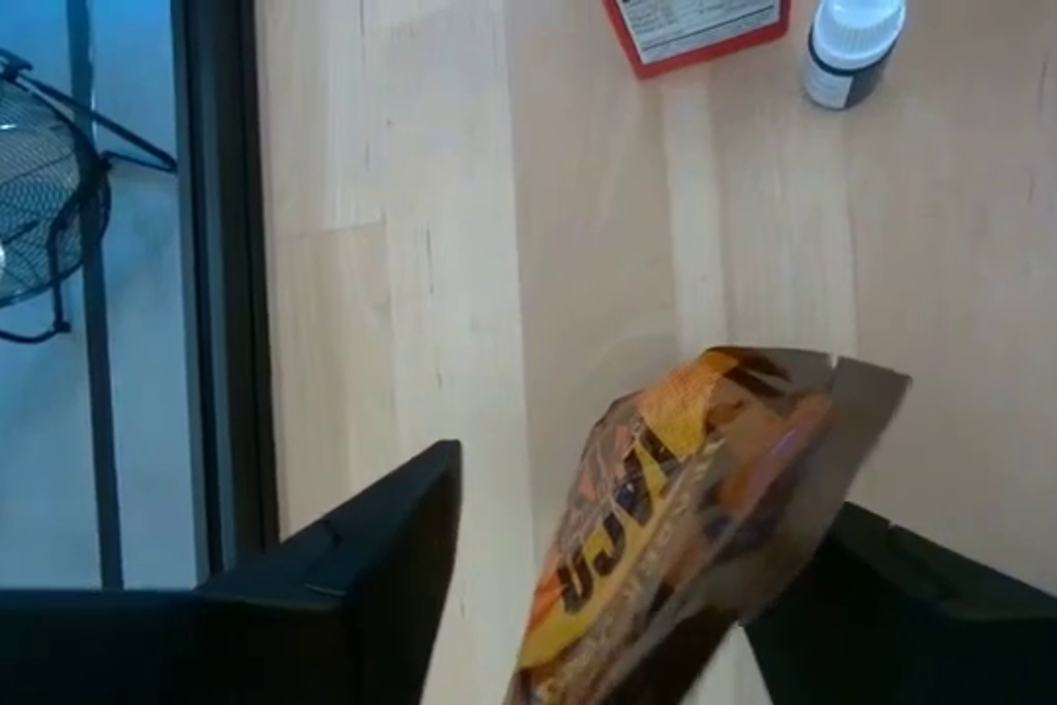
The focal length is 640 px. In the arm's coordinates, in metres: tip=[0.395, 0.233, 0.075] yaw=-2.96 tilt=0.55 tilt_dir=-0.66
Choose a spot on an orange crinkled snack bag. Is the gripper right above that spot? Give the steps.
Orange crinkled snack bag: pixel (705, 519)
Going straight down, the gripper lands at: (593, 465)
Error right in the image ~ 0.023 m
Error up in the image ~ -0.001 m
Image right, in the arm's axes = (cos(yaw), sin(yaw)) = (cos(-2.96), sin(-2.96)) = (-0.984, -0.181)
Image up, in the arm's axes = (-sin(yaw), cos(yaw)) = (0.181, -0.984)
Move = error right * image right + error up * image up = 0.023 * (-0.984, -0.181) + (-0.001) * (0.181, -0.984) = (-0.023, -0.003) m
New position = tip + move = (0.395, 0.233) + (-0.023, -0.003) = (0.372, 0.230) m
Distance to move = sqrt((-0.023)**2 + (-0.003)**2) = 0.023 m
Lined up (within 0.02 m)? 0.023 >= 0.02, so no
